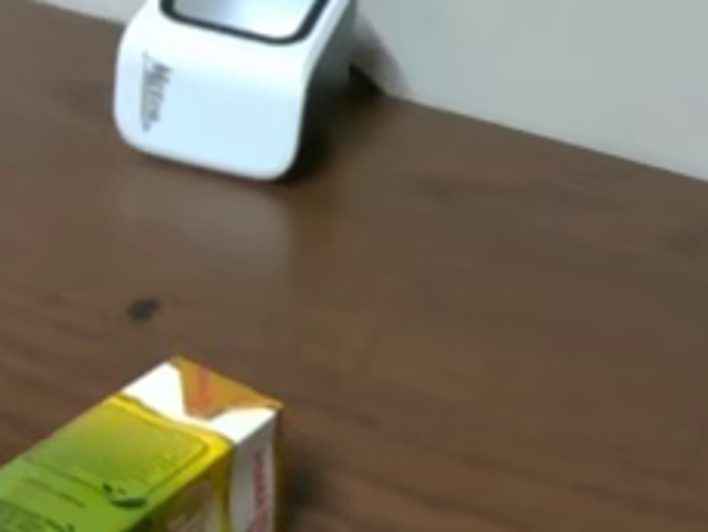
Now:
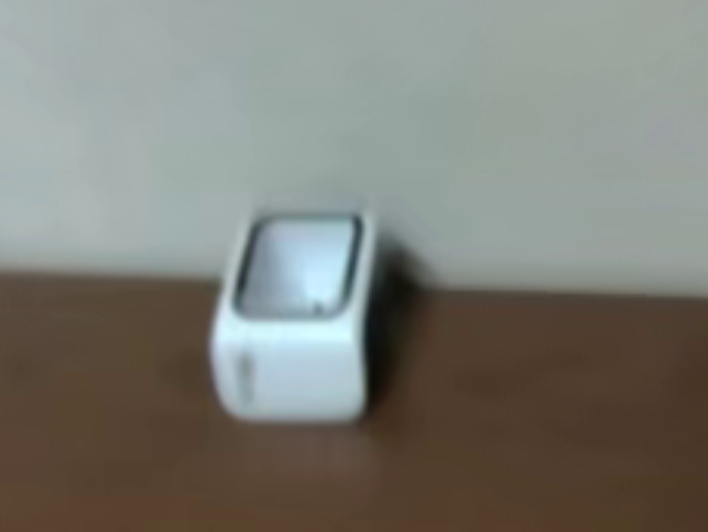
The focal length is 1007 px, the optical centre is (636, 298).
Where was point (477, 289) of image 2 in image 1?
[449, 111]
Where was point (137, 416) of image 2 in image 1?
[5, 118]
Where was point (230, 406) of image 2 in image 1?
[125, 126]
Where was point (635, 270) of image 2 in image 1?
[636, 134]
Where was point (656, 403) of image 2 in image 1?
[640, 257]
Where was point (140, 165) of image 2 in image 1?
out of view
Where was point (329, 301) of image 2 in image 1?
[280, 33]
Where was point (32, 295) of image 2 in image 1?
out of view
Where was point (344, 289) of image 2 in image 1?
[303, 26]
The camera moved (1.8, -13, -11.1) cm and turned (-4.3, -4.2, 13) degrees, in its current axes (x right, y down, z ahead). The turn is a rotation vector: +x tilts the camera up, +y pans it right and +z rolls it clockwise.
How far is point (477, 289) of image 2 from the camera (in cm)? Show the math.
Same point in image 1: (449, 111)
Lens distortion: small
Corrected for the turn = (449, 111) rotated by (4.3, 4.2, -13) degrees = (476, 74)
Shift in y = 74 - 289 = -215 px
Pixels from centre = 74 - 298 = -224 px
Depth = (focal length * move down - pixels from centre * move ahead) / shift = (1007 * (-13) - (-224) * (-11.1)) / (-215) = (-13091 - 2486.4) / (-215) = -15577.4 / (-215) = 72.5 cm
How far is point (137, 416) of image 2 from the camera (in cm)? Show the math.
Same point in image 1: (5, 118)
Lens distortion: too large to triangulate
Estimated depth ~ 61.8 cm
